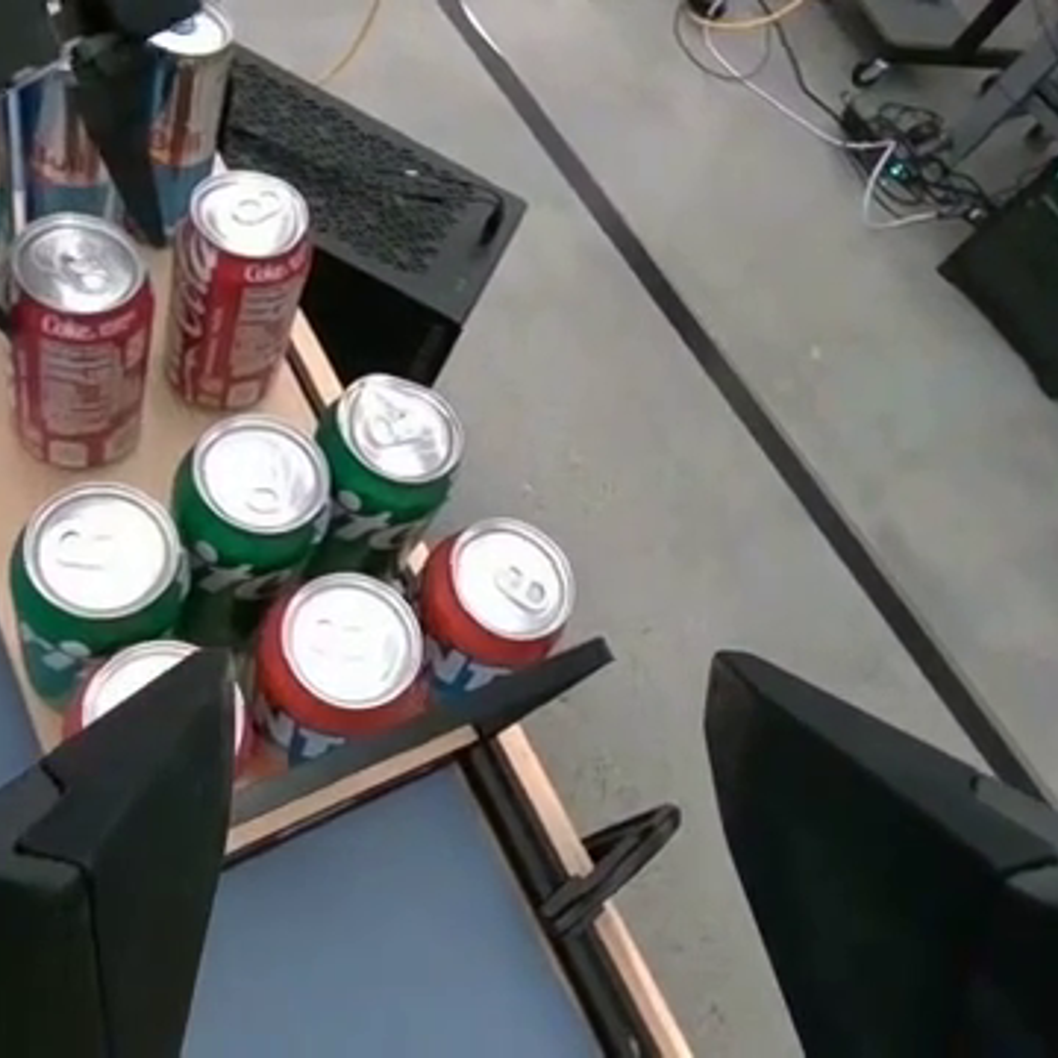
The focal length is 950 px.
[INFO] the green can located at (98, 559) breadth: 7 cm
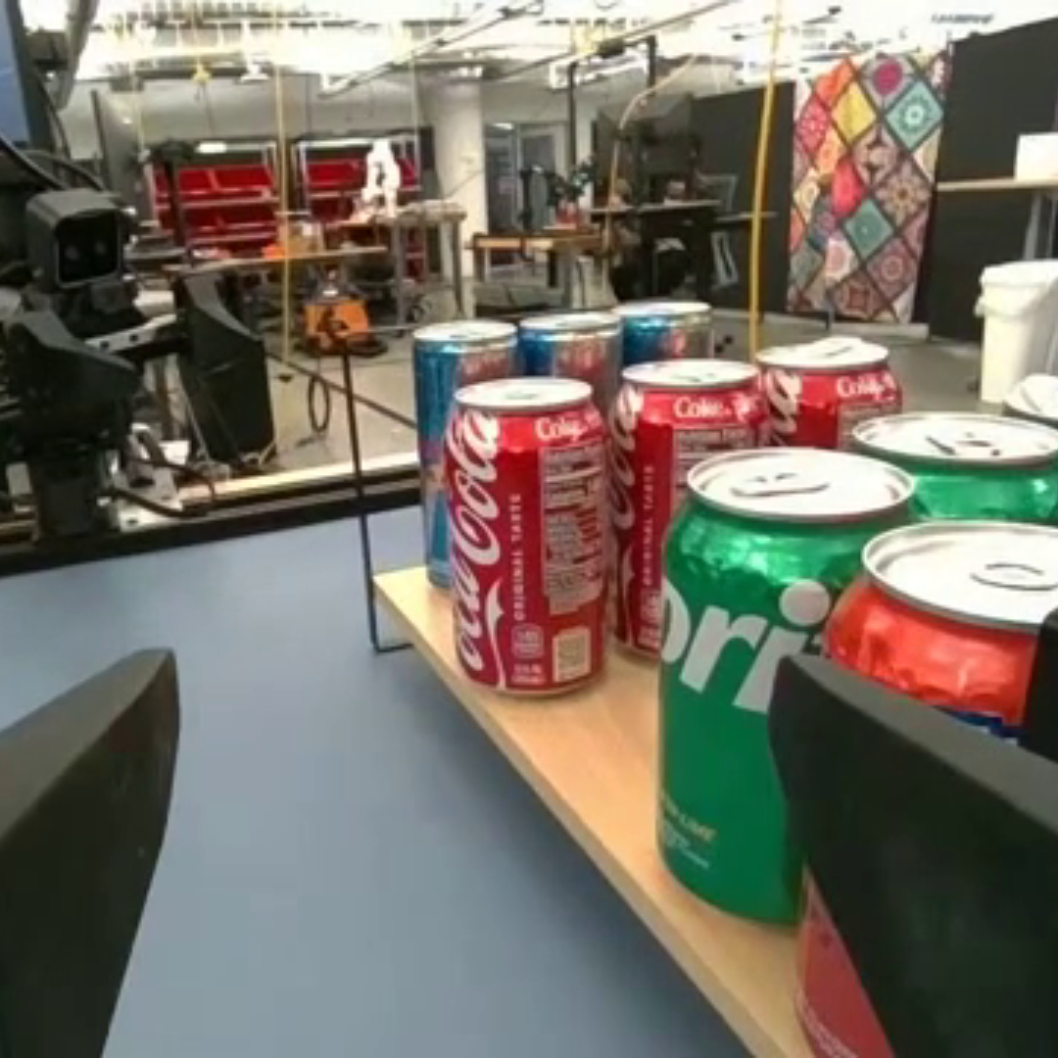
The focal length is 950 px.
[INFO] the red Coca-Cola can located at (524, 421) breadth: 6 cm
